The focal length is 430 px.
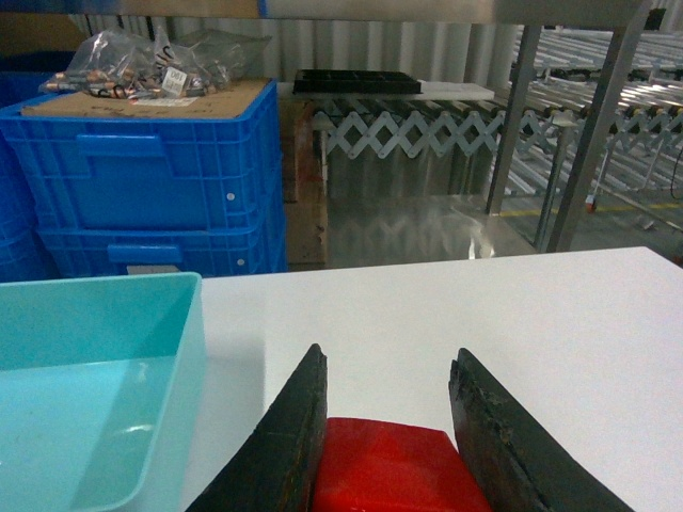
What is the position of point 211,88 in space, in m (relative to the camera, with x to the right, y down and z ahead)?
(-0.245, -0.328, 0.777)

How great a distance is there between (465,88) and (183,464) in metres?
1.861

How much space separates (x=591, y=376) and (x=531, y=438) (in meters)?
0.470

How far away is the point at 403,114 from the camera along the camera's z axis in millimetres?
1536

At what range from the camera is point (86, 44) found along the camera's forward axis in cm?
72.2

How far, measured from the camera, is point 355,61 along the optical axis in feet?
6.591

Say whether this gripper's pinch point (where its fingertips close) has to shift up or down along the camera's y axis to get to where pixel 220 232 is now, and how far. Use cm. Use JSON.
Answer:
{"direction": "up", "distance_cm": 7.5}

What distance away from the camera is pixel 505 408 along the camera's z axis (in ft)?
0.258

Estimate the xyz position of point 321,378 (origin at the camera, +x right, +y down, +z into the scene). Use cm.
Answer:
(-0.5, 2.3, 8.7)

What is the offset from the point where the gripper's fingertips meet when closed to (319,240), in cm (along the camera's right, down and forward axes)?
(-8.1, -9.4, 102.9)

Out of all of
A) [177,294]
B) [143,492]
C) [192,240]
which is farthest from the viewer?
[192,240]

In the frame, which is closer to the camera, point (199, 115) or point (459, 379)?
point (459, 379)

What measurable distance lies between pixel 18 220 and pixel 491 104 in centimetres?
157.8

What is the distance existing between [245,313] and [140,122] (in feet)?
0.914

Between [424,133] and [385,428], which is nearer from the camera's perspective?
[385,428]

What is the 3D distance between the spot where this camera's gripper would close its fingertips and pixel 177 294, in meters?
0.367

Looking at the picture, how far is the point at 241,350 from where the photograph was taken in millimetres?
478

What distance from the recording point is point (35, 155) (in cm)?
56.3

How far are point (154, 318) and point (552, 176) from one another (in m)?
1.668

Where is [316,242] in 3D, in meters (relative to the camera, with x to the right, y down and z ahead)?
(-0.081, -0.066, 1.133)

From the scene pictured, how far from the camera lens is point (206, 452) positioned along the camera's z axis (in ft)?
1.196

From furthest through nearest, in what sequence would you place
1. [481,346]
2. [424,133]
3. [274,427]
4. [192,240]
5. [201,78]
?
[424,133]
[201,78]
[192,240]
[481,346]
[274,427]

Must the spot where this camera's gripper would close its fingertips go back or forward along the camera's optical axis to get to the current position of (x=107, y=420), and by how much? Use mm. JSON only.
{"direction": "forward", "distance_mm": 287}

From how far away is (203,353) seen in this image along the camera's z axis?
42.9 cm

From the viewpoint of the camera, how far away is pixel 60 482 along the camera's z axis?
34.0 cm

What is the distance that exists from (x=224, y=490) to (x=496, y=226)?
1455mm
